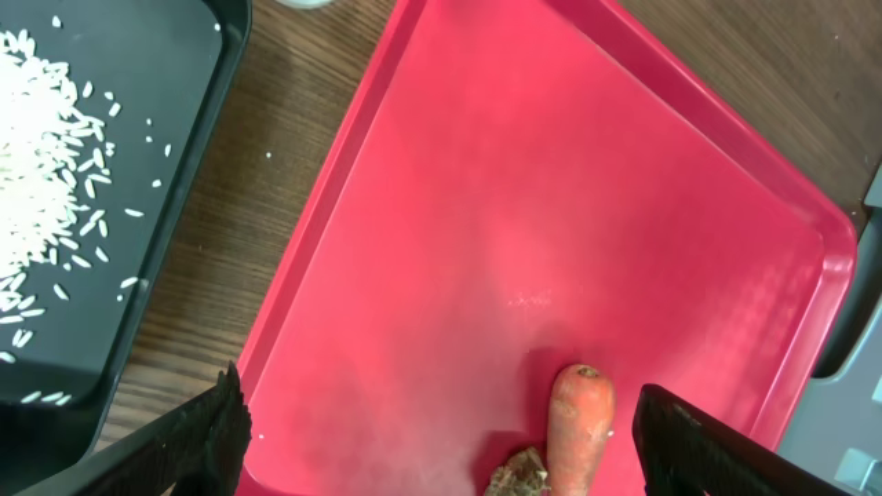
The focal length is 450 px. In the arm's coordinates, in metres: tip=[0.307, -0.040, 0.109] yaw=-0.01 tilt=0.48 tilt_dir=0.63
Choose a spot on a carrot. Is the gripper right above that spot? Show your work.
Carrot: at (583, 394)
Going straight down, the gripper lands at: (338, 280)
Offset right in the image ≈ 0.125 m
Offset up in the image ≈ -0.069 m
Image right, in the arm's axes = (cos(yaw), sin(yaw)) = (cos(-0.01), sin(-0.01)) = (1.000, -0.010)
Image up, in the arm's axes = (-sin(yaw), cos(yaw)) = (0.010, 1.000)
Move = offset right × image right + offset up × image up = 0.125 × (1.000, -0.010) + (-0.069) × (0.010, 1.000) = (0.124, -0.070) m
New position = tip + move = (0.307, -0.040) + (0.124, -0.070) = (0.431, -0.110) m
Distance to move = √(0.124² + (-0.070)²) = 0.142 m
Lined up (within 0.02 m)? 0.142 ≥ 0.02, so no
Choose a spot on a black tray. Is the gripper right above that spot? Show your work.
Black tray: at (117, 33)
Going straight down, the gripper lands at: (338, 280)
Offset right in the image ≈ -0.075 m
Offset up in the image ≈ 0.097 m
Image right, in the arm's axes = (cos(yaw), sin(yaw)) = (cos(-0.01), sin(-0.01)) = (1.000, -0.010)
Image up, in the arm's axes = (-sin(yaw), cos(yaw)) = (0.010, 1.000)
Move = offset right × image right + offset up × image up = -0.075 × (1.000, -0.010) + 0.097 × (0.010, 1.000) = (-0.074, 0.098) m
New position = tip + move = (0.307, -0.040) + (-0.074, 0.098) = (0.233, 0.058) m
Distance to move = √((-0.074)² + 0.098²) = 0.123 m
Lined up (within 0.02 m)? 0.123 ≥ 0.02, so no
